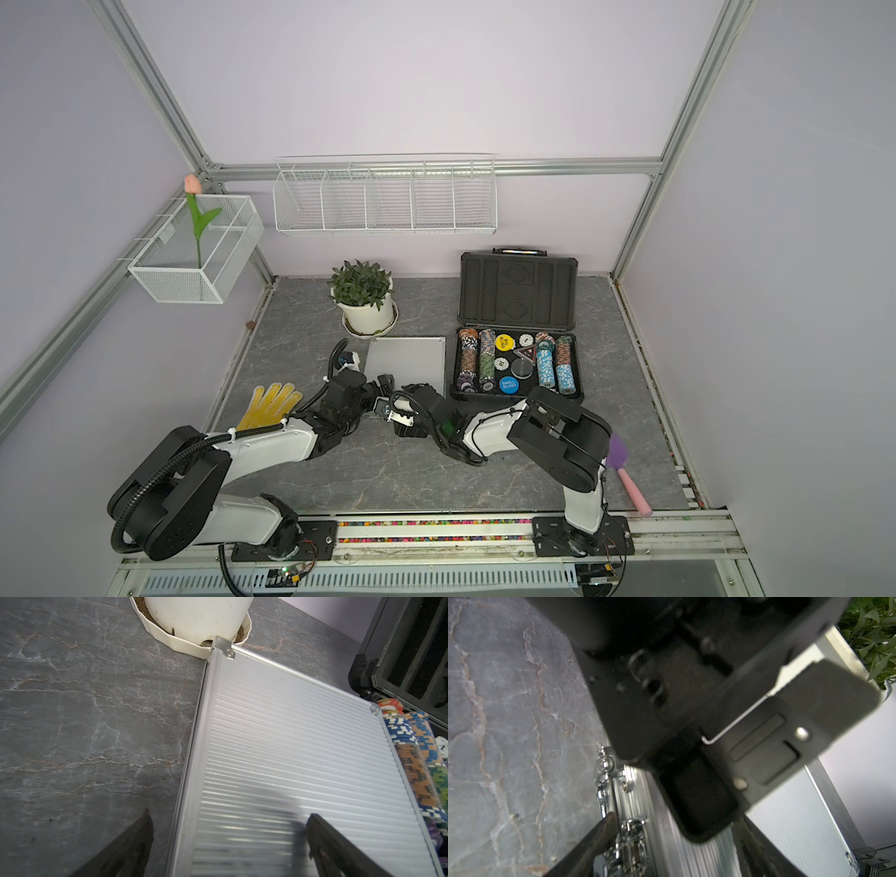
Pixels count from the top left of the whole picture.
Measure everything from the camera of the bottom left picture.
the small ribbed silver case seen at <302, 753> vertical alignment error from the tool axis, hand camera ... 0.022 m up.
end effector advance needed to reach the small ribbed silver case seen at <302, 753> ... 0.039 m.
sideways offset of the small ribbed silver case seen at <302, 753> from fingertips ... 0.059 m to the right.
